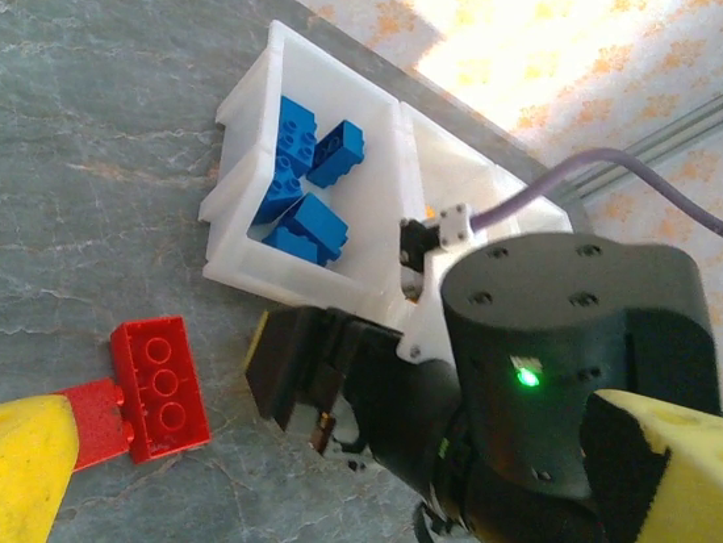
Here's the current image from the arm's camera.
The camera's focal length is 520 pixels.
The red lego seen at <162, 388> sideways from the fingers: how far? Give it in inches.
3.1 inches to the left
what's the forward distance to the red lego seen at <162, 388> from the fingertips along the gripper's pointing direction
Give it in inches.
About 4.8 inches
